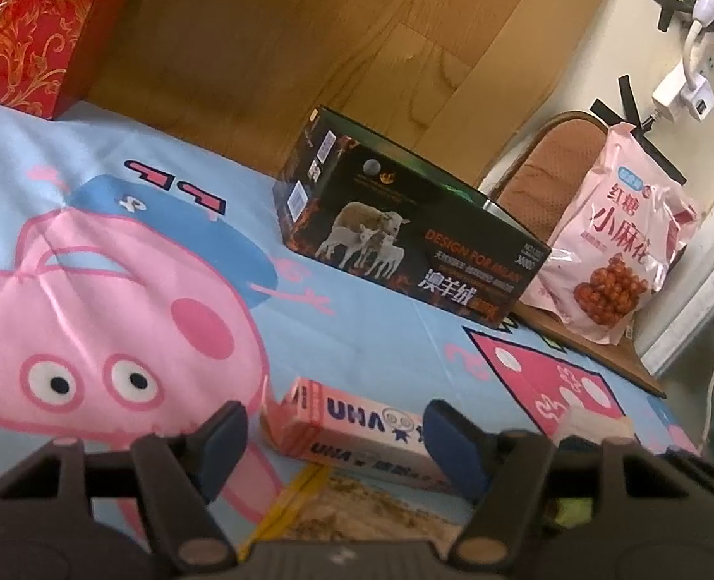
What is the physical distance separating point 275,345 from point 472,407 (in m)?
0.123

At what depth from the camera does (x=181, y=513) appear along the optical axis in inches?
2.64

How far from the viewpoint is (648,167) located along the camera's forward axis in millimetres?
440

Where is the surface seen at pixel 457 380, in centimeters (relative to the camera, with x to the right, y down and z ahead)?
(6.3, 5.5, 28.4)

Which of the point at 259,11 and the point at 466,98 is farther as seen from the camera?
the point at 466,98

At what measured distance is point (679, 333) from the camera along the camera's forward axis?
25.50 inches

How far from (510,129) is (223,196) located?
32.2cm

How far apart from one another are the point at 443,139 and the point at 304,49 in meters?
0.175

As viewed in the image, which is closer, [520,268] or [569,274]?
[520,268]

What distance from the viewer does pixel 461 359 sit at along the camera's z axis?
0.311m

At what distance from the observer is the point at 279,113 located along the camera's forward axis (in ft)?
1.410

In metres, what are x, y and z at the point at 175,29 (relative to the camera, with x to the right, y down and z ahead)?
(-0.163, -0.238, 0.358)

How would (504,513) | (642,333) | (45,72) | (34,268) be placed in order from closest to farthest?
(504,513) < (34,268) < (45,72) < (642,333)

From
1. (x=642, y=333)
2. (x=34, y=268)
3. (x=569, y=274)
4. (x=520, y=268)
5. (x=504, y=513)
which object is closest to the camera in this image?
(x=504, y=513)

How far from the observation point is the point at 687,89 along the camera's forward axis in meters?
0.419

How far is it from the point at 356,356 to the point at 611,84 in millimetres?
474

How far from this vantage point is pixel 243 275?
0.252 metres

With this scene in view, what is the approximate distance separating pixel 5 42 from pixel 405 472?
37.7cm

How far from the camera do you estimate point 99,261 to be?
0.633 ft

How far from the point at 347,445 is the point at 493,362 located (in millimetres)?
197

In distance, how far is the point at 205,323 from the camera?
0.665 feet

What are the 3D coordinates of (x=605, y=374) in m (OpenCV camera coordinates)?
(0.272, 0.090, 0.459)

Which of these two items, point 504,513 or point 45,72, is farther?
point 45,72
